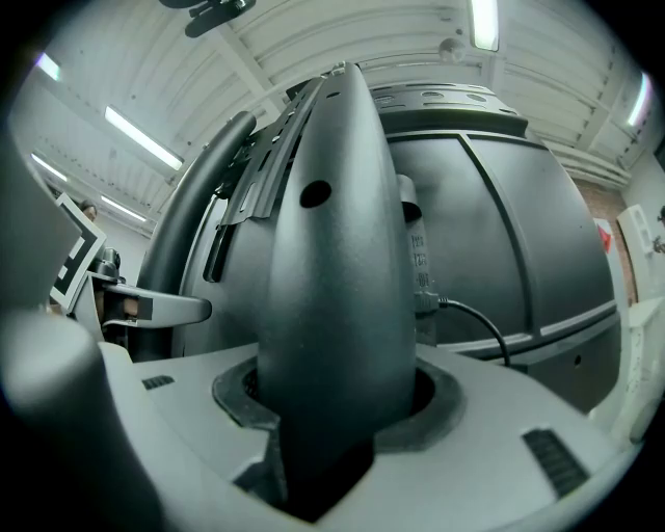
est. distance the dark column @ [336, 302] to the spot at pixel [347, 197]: 1.8 inches
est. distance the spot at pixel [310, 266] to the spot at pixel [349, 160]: 2.3 inches
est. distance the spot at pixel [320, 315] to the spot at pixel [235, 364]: 2.2 inches
